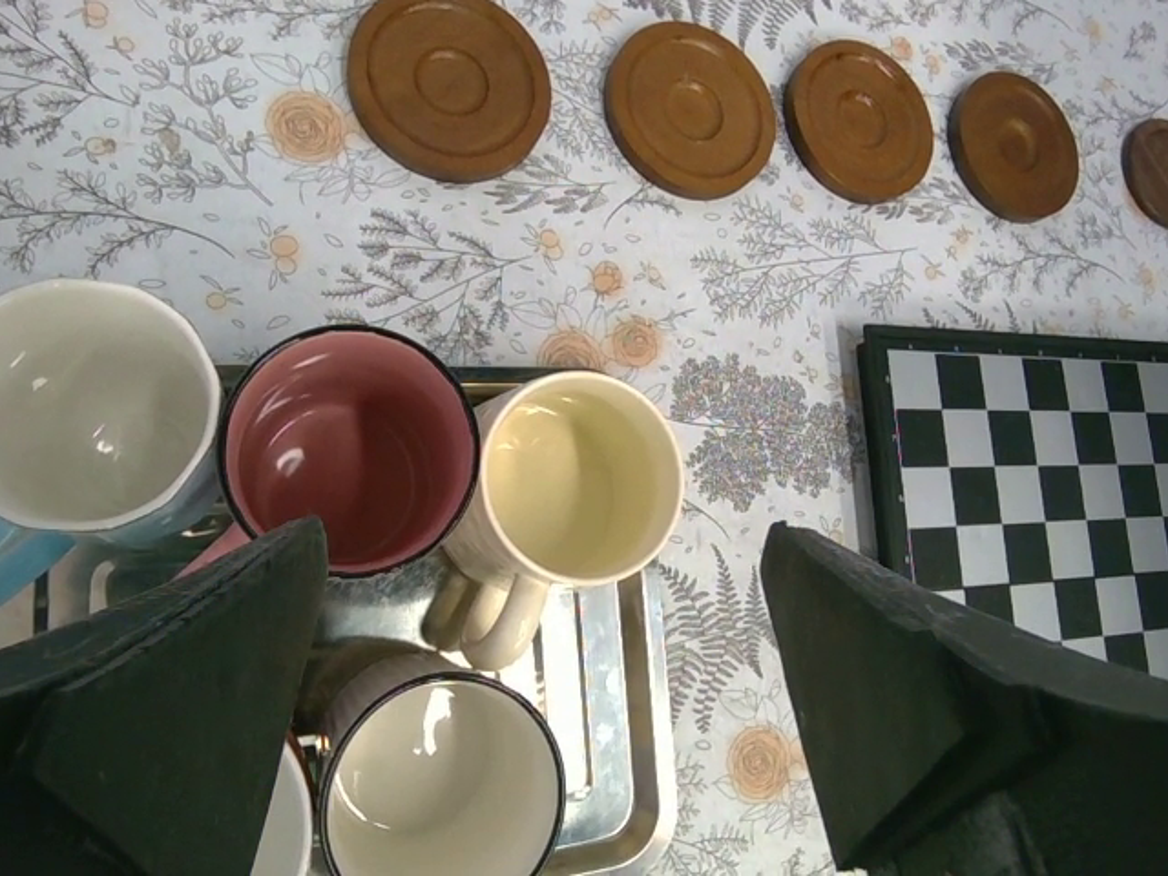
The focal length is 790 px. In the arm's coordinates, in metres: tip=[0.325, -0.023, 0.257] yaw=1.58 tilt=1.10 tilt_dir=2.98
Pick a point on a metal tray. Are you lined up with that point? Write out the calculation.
Metal tray: at (592, 667)
Spot straight below the gripper: (391, 583)
Error right in the picture ~ 0.104 m
Error up in the picture ~ -0.041 m
Picture right, in the arm's axes = (cos(yaw), sin(yaw)) = (cos(1.58), sin(1.58)) = (-0.009, 1.000)
Picture up, in the arm's axes = (-sin(yaw), cos(yaw)) = (-1.000, -0.009)
Move = error right * picture right + error up * picture up = 0.104 * (-0.009, 1.000) + (-0.041) * (-1.000, -0.009) = (0.040, 0.104) m
New position = tip + move = (0.325, -0.023) + (0.040, 0.104) = (0.365, 0.081) m
Distance to move = sqrt(0.040**2 + 0.104**2) = 0.111 m
Lined up (within 0.02 m)? 0.111 >= 0.02, so no
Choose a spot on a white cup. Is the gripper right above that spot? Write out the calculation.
White cup: at (570, 521)
Spot straight below the gripper: (391, 583)
Error right in the picture ~ 0.088 m
Error up in the picture ~ 0.033 m
Picture right, in the arm's axes = (cos(yaw), sin(yaw)) = (cos(1.58), sin(1.58)) = (-0.009, 1.000)
Picture up, in the arm's axes = (-sin(yaw), cos(yaw)) = (-1.000, -0.009)
Move = error right * picture right + error up * picture up = 0.088 * (-0.009, 1.000) + 0.033 * (-1.000, -0.009) = (-0.034, 0.088) m
New position = tip + move = (0.325, -0.023) + (-0.034, 0.088) = (0.291, 0.065) m
Distance to move = sqrt((-0.034)**2 + 0.088**2) = 0.094 m
Lined up (within 0.02 m)? 0.094 >= 0.02, so no
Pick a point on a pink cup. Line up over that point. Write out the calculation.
Pink cup: at (349, 437)
Spot straight below the gripper: (391, 583)
Error right in the picture ~ -0.023 m
Error up in the picture ~ 0.068 m
Picture right, in the arm's axes = (cos(yaw), sin(yaw)) = (cos(1.58), sin(1.58)) = (-0.009, 1.000)
Picture up, in the arm's axes = (-sin(yaw), cos(yaw)) = (-1.000, -0.009)
Move = error right * picture right + error up * picture up = -0.023 * (-0.009, 1.000) + 0.068 * (-1.000, -0.009) = (-0.068, -0.024) m
New position = tip + move = (0.325, -0.023) + (-0.068, -0.024) = (0.257, -0.047) m
Distance to move = sqrt((-0.068)**2 + (-0.024)**2) = 0.072 m
Lined up already (within 0.02 m)? 0.072 >= 0.02, so no
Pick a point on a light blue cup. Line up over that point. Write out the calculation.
Light blue cup: at (70, 409)
Spot straight below the gripper: (391, 583)
Error right in the picture ~ -0.133 m
Error up in the picture ~ 0.064 m
Picture right, in the arm's axes = (cos(yaw), sin(yaw)) = (cos(1.58), sin(1.58)) = (-0.009, 1.000)
Picture up, in the arm's axes = (-sin(yaw), cos(yaw)) = (-1.000, -0.009)
Move = error right * picture right + error up * picture up = -0.133 * (-0.009, 1.000) + 0.064 * (-1.000, -0.009) = (-0.063, -0.134) m
New position = tip + move = (0.325, -0.023) + (-0.063, -0.134) = (0.262, -0.157) m
Distance to move = sqrt((-0.063)**2 + (-0.134)**2) = 0.148 m
Lined up already (within 0.02 m)? 0.148 >= 0.02, so no
